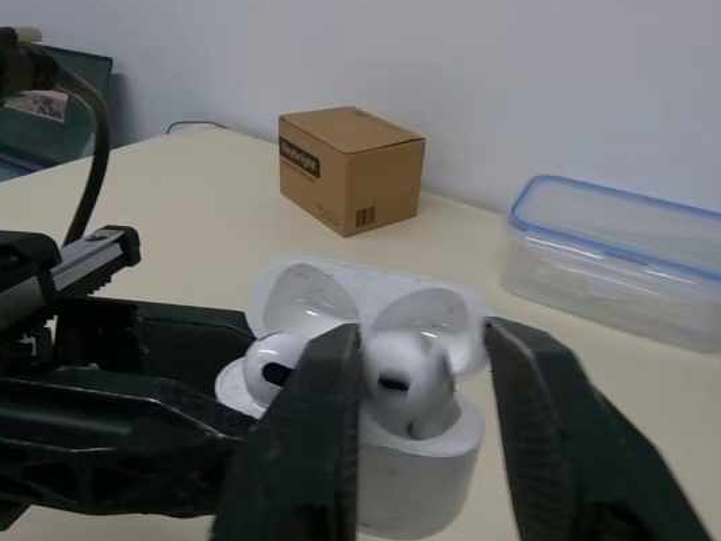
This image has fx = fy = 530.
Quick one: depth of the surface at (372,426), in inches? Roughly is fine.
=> 4 inches
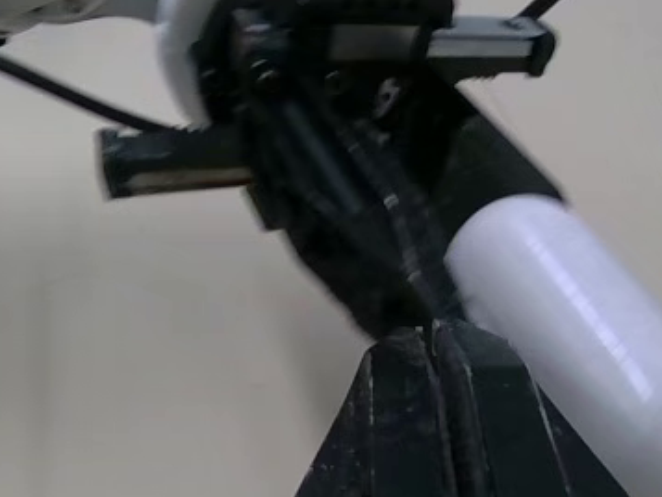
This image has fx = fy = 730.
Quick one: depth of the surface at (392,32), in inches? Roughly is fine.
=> 6 inches
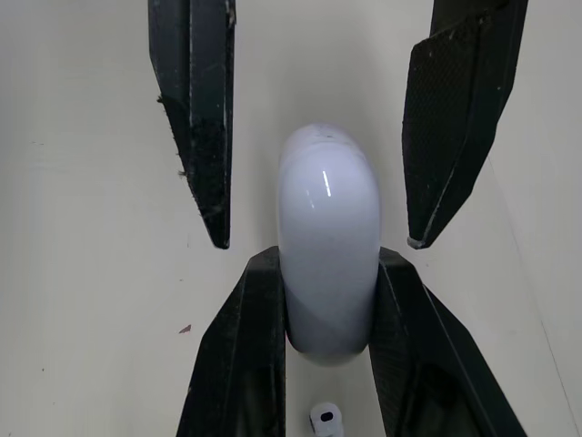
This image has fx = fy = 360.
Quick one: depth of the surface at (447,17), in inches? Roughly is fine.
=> 3 inches
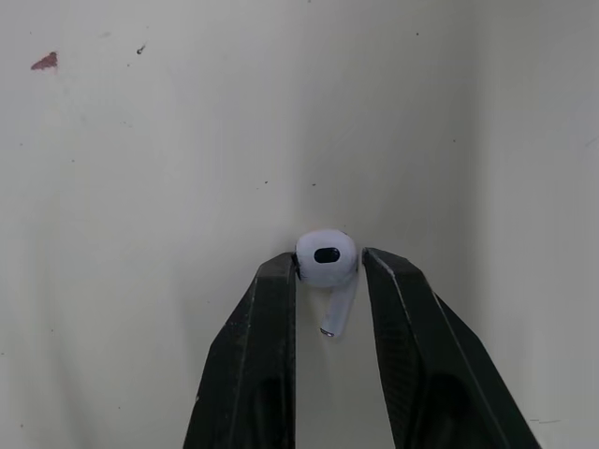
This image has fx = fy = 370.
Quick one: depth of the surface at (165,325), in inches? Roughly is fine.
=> 4 inches
